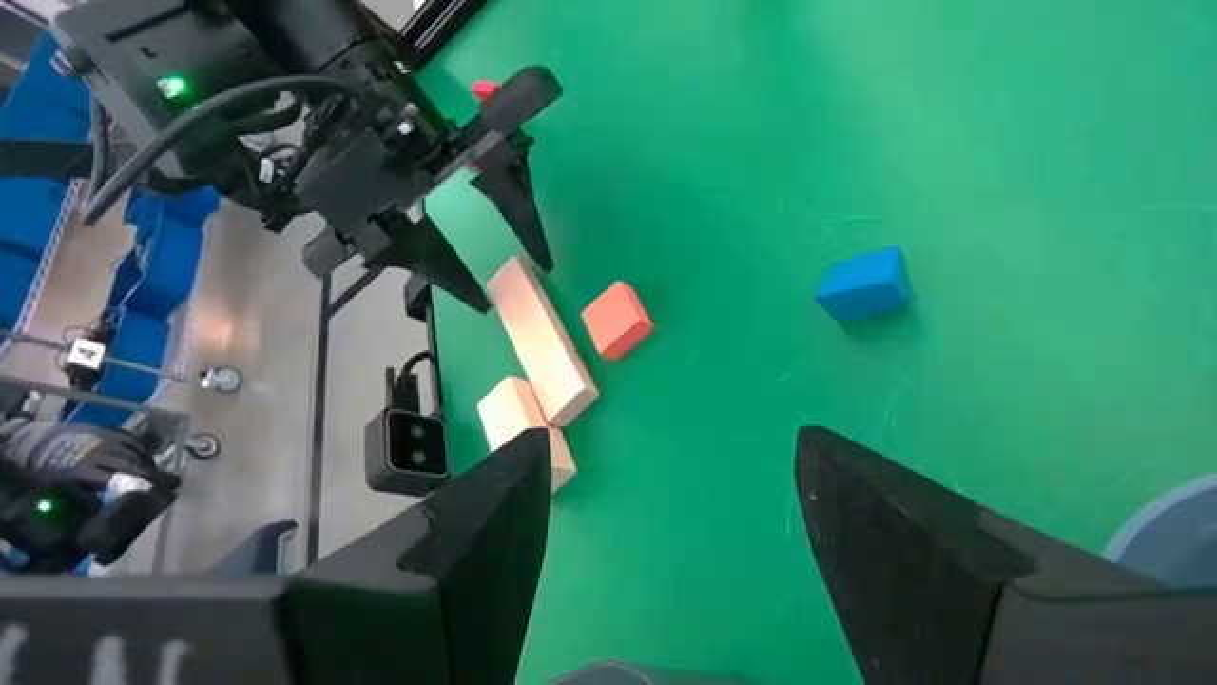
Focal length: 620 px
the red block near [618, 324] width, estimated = 3.2 centimetres
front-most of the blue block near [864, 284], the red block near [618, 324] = the blue block
